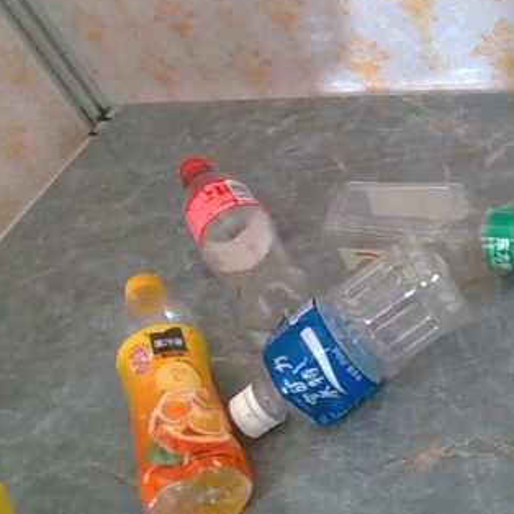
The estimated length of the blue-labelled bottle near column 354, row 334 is 16 centimeters.
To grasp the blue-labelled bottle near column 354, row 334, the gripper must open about 7 centimeters.
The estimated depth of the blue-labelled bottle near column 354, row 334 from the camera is 37 centimeters.
